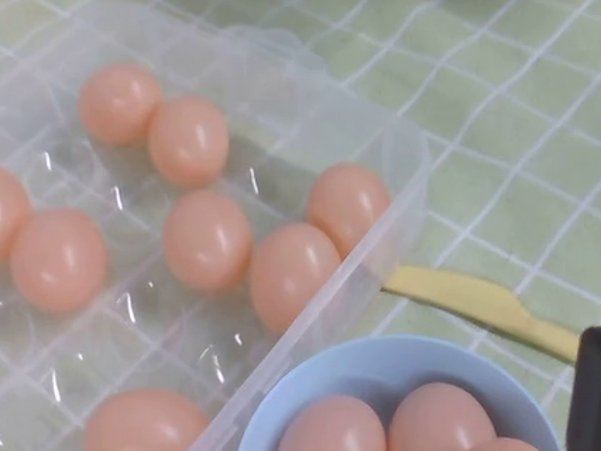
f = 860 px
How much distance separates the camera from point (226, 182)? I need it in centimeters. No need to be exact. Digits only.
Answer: 48
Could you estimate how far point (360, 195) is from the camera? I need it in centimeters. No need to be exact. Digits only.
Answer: 42
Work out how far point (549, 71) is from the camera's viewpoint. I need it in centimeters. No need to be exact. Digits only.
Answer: 51
